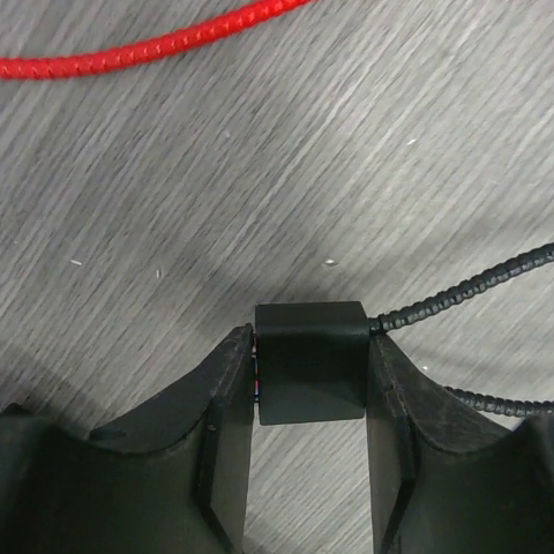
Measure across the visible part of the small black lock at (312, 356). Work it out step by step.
True size ≈ 3.3 cm
Edge pixels: (311, 304), (315, 422)
Size in pixels = √((315 - 311)² + (422 - 304)²) = 118 px
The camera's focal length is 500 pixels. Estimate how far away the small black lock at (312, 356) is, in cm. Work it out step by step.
Distance = focal length × true size / size in pixels = 500 × 3.3 / 118 = 14.0 cm
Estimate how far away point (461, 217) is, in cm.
16.0
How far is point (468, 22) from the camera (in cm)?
14.1
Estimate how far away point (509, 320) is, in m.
0.174
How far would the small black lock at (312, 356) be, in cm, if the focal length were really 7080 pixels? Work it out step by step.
Distance = focal length × true size / size in pixels = 7080 × 3.3 / 118 = 198.0 cm
